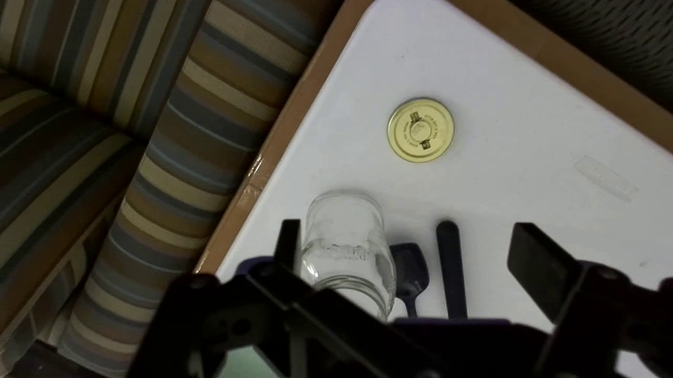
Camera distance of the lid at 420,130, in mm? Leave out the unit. 396
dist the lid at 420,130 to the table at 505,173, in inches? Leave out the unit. 4.1
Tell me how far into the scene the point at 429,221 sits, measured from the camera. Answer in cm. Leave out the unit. 43.1
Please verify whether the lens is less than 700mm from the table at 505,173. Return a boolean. true
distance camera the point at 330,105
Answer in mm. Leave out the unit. 398
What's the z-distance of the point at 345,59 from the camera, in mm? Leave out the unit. 385
